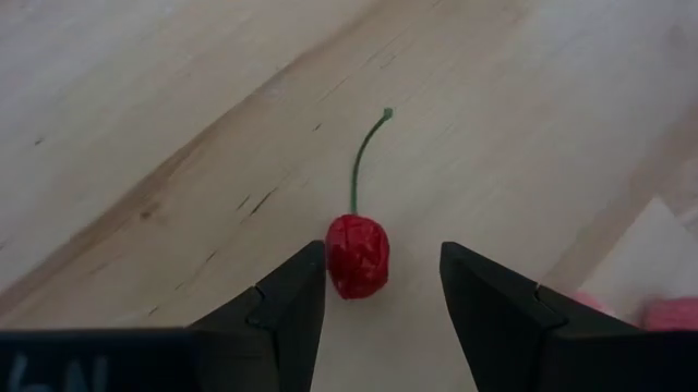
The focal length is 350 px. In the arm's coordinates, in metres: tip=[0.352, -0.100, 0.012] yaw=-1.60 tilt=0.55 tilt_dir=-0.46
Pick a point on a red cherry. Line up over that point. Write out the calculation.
Red cherry: at (358, 256)
Going straight down, the gripper lands at: (382, 260)
Error right in the image ≈ -0.008 m
Error up in the image ≈ 0.002 m
Image right, in the arm's axes = (cos(yaw), sin(yaw)) = (cos(-1.60), sin(-1.60)) = (-0.029, -1.000)
Image up, in the arm's axes = (-sin(yaw), cos(yaw)) = (1.000, -0.029)
Move = error right × image right + error up × image up = -0.008 × (-0.029, -1.000) + 0.002 × (1.000, -0.029) = (0.002, 0.008) m
Goal = tip + move = (0.352, -0.100) + (0.002, 0.008) = (0.354, -0.092) m
Length of the move = √(0.002² + 0.008²) = 0.008 m
Lined up before the move (within 0.02 m)? 0.008 < 0.02, so yes
